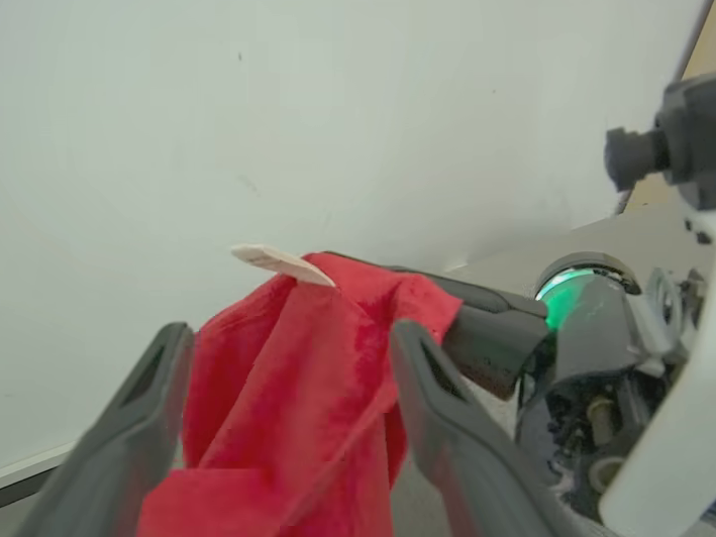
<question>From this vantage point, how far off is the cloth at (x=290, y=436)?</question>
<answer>Depth: 15.7cm.</answer>
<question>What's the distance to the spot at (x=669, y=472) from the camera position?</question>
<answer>The depth is 12.7cm.</answer>
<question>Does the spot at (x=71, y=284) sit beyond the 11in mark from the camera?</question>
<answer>yep</answer>
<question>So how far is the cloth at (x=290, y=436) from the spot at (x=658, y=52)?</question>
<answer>Estimated: 167.4cm.</answer>
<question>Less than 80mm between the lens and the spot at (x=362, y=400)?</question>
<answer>nope</answer>
